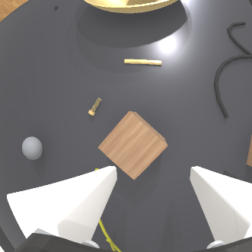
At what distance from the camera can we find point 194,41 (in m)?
0.170

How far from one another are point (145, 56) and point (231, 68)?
0.137 metres

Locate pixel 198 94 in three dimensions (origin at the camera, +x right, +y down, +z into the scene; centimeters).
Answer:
(10.0, -4.3, 17.6)

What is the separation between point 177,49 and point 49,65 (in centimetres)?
22.5

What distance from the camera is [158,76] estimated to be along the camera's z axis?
186 millimetres

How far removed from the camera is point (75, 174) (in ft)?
0.731

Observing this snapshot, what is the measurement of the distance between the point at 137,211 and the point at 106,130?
14.1cm

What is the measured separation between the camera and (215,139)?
0.574 ft

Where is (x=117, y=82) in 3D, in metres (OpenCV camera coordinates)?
(-0.013, -0.062, 0.198)

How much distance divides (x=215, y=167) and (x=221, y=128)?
0.059m

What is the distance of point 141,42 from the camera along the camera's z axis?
7.37 inches

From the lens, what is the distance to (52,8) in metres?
0.220

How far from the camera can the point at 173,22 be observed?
6.86 inches

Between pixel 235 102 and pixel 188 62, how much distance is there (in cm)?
9.4

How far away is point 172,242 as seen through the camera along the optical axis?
0.200 metres

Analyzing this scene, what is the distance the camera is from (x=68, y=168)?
225 millimetres

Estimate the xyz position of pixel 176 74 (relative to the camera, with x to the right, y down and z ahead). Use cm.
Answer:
(6.9, -7.3, 18.0)

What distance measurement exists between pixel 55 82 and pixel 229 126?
0.289 metres
